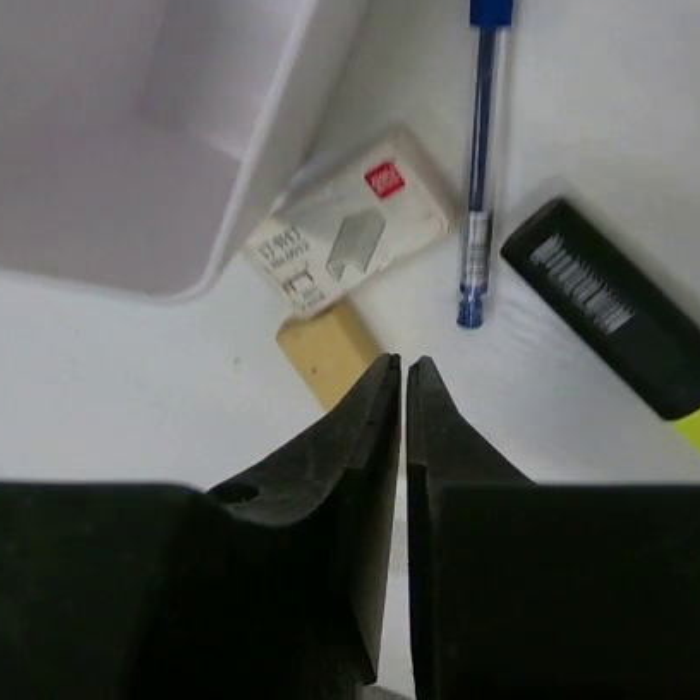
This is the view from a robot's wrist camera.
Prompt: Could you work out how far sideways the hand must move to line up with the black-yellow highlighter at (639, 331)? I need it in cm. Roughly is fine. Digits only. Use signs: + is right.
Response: 6

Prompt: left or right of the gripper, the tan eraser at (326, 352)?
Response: left

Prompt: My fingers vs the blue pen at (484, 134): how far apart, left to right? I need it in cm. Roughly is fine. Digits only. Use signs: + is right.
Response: 2

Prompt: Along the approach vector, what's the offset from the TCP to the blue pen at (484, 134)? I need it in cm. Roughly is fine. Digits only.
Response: 6

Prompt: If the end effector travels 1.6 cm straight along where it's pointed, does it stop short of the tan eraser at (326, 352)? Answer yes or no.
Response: Yes

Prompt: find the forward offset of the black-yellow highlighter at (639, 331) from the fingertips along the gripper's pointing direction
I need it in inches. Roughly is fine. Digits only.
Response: 1

